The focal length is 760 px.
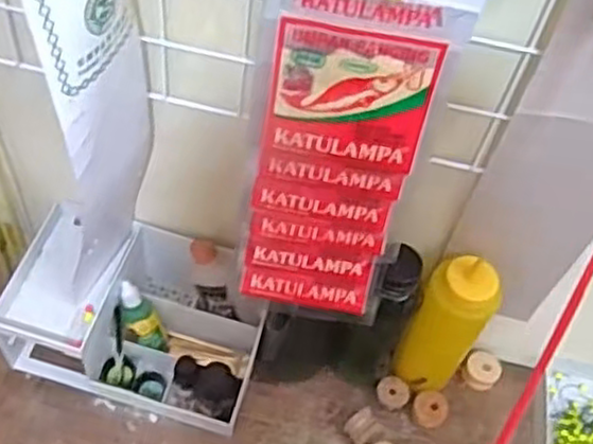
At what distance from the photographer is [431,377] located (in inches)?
28.32

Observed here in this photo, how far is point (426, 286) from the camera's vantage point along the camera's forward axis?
65.9 centimetres

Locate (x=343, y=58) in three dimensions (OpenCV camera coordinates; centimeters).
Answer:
(2.8, -9.8, 45.6)

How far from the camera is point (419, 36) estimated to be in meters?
0.443

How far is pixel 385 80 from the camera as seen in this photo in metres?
0.462

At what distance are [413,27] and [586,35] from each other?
97 millimetres

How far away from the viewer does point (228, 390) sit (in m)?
0.692

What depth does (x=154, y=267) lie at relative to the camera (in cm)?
77.0

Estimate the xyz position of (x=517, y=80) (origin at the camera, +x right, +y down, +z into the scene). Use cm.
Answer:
(14.1, -9.1, 48.9)

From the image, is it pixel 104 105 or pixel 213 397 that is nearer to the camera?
pixel 104 105

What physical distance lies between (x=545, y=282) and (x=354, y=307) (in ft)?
0.597

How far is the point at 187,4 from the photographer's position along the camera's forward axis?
0.502 metres

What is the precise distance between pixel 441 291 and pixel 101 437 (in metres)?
0.341

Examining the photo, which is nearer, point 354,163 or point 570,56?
point 570,56

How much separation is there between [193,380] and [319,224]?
22.2 cm

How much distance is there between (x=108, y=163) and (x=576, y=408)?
514 mm

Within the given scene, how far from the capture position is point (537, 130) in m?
0.494

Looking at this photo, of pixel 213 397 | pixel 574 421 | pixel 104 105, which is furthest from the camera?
pixel 574 421

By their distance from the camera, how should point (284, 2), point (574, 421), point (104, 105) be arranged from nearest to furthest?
point (284, 2)
point (104, 105)
point (574, 421)

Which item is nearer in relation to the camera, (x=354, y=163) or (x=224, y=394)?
(x=354, y=163)

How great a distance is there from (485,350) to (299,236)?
294 mm

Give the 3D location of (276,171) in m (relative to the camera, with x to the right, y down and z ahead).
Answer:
(-0.014, -0.035, 0.522)

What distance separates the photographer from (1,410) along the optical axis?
0.705 m
